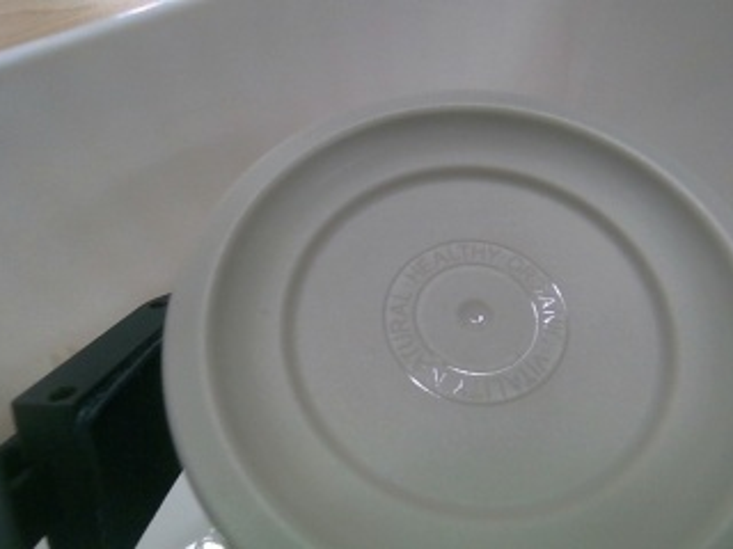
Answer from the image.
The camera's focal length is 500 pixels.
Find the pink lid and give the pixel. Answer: Not in the image
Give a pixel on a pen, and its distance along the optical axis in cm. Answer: Not in this picture
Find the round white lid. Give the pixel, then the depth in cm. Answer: 489,332, 6.5cm
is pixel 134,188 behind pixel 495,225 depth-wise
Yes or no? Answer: Yes
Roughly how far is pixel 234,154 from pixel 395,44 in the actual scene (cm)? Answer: 5.1cm
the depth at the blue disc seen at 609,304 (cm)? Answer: Not in the image
